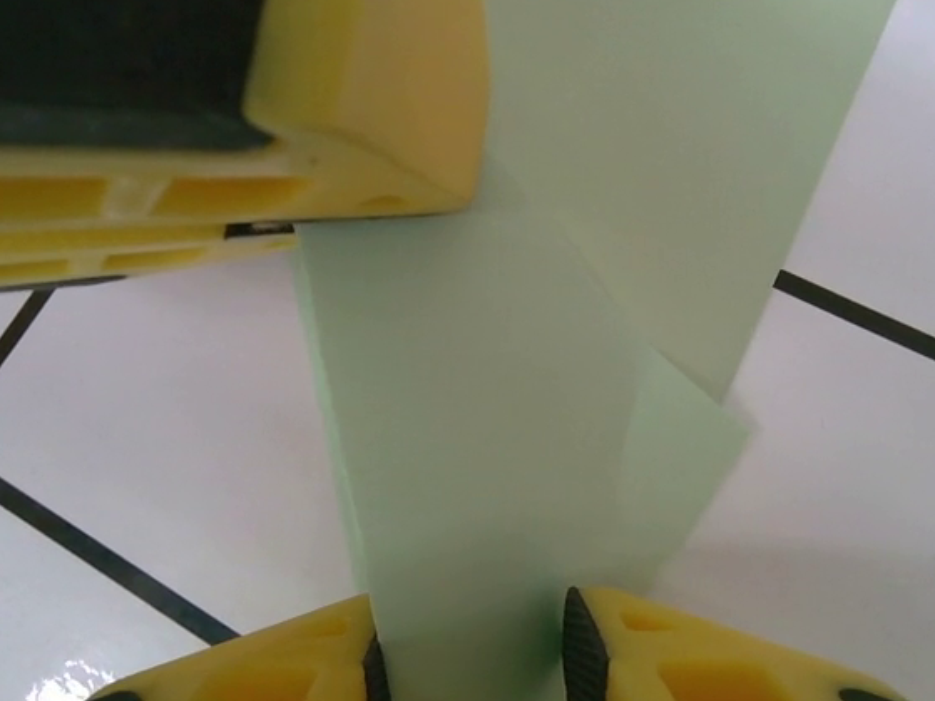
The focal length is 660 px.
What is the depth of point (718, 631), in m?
0.07
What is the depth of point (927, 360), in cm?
11.1
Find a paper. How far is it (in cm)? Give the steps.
Pixel: (474, 477)
Endpoints: (348, 512), (732, 421)
Apparent size = √((732 − 348)² + (512 − 421)²) = 395 px
Physical size ≈ 6.7 cm
Distance from the camera = focal length × physical size / apparent size = 660 × 6.7 / 395 = 11.2 cm
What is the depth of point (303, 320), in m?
0.12
